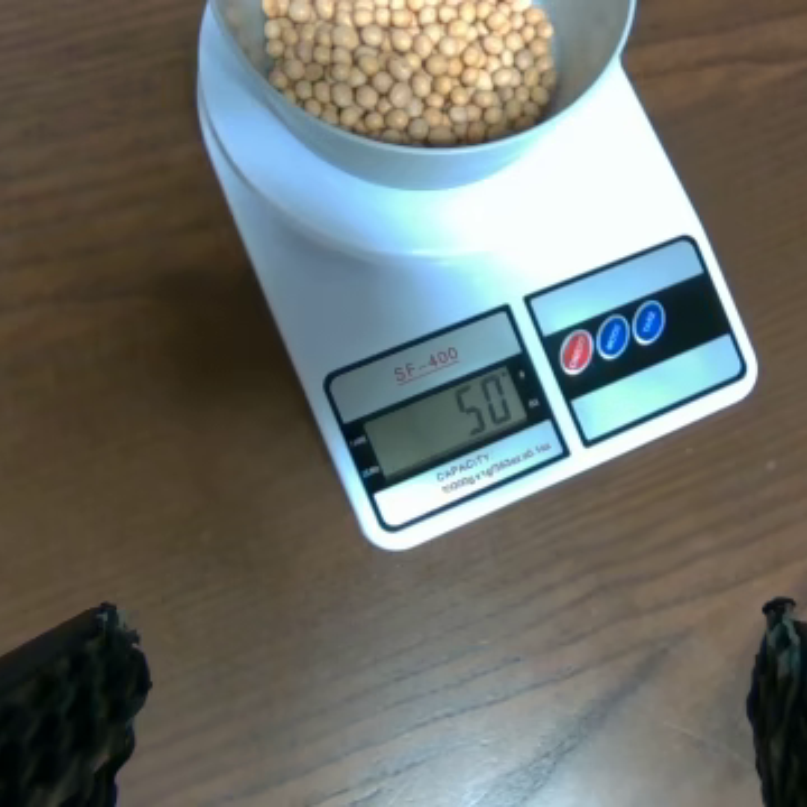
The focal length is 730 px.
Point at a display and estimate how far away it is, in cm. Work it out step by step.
Pixel: (471, 411)
Edges: (376, 453), (515, 392)
Size in the image = sqrt((515 - 376)**2 + (453 - 392)**2) = 152 px
Physical size ~ 5.1 cm
Distance = focal length * physical size / size in the image = 730 * 5.1 / 152 = 24.5 cm
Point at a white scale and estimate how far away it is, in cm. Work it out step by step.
Pixel: (505, 312)
Edges: (267, 298), (655, 139)
Size in the image = sqrt((655 - 267)**2 + (298 - 139)**2) = 419 px
Physical size ~ 15.0 cm
Distance = focal length * physical size / size in the image = 730 * 15.0 / 419 = 26.1 cm
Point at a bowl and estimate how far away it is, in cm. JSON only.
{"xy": [427, 167], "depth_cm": 19.7}
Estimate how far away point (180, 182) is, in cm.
26.3
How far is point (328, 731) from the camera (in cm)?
23.4
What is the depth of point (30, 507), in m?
0.24
